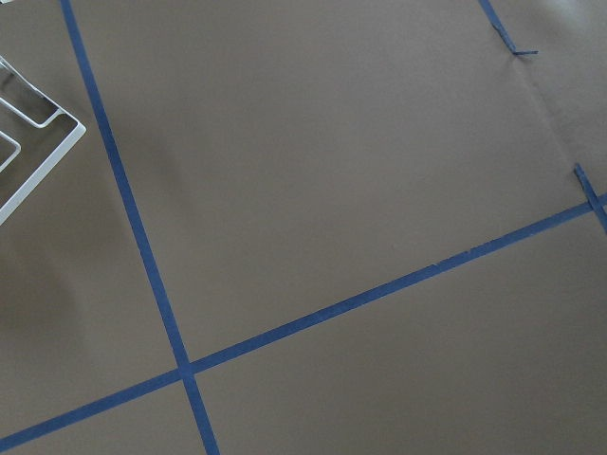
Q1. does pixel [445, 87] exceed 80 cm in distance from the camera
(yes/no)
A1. no

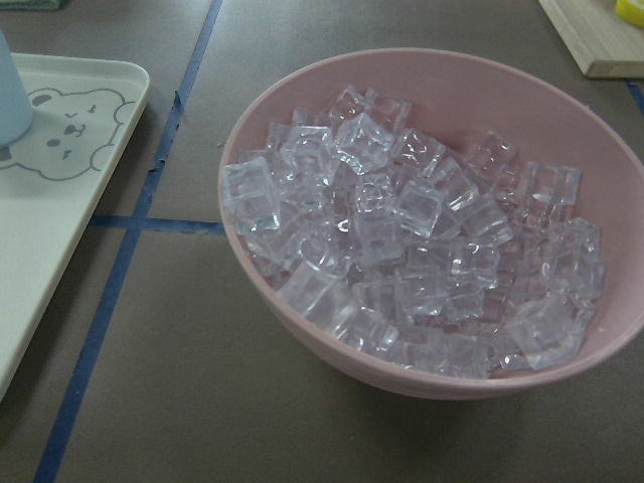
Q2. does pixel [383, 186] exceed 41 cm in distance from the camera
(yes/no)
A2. no

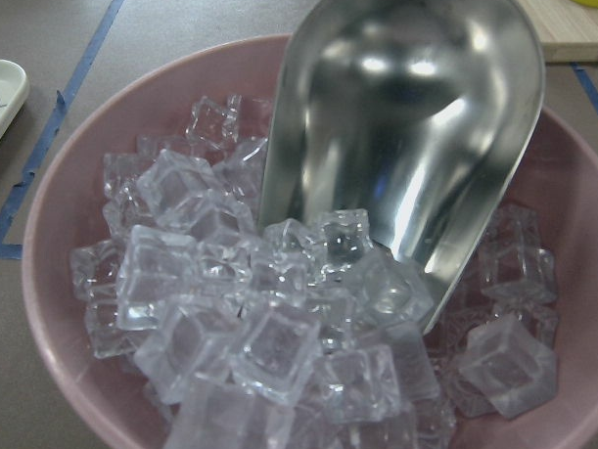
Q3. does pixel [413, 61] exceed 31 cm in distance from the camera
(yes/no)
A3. no

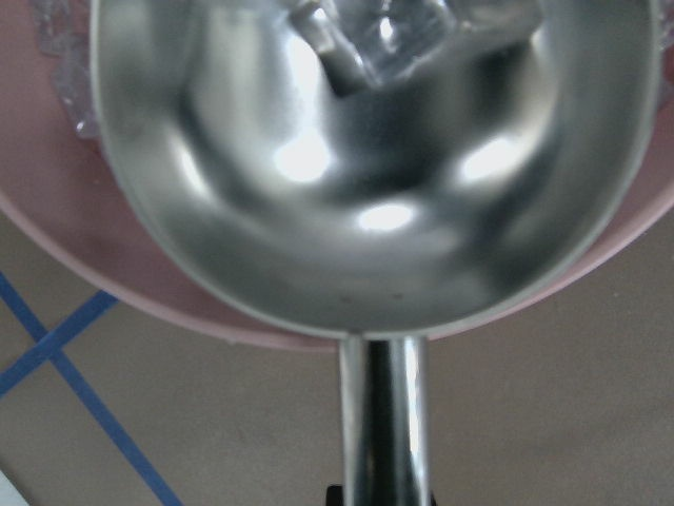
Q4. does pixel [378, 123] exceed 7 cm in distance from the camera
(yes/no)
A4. yes

